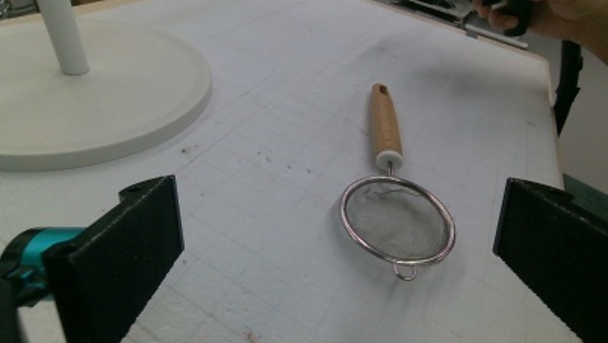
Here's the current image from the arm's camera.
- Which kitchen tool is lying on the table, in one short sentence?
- A mesh strainer with a wooden handle is lying on the white table.
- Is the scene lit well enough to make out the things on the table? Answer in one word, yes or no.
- Yes
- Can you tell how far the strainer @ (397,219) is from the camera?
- The strainer @ (397,219) sits about 0.214 metres away.
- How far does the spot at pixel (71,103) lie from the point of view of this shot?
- It's roughly 0.230 metres from the lens.
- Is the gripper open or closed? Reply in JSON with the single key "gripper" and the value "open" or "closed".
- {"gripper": "open"}
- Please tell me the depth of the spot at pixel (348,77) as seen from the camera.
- It's 0.363 metres away.
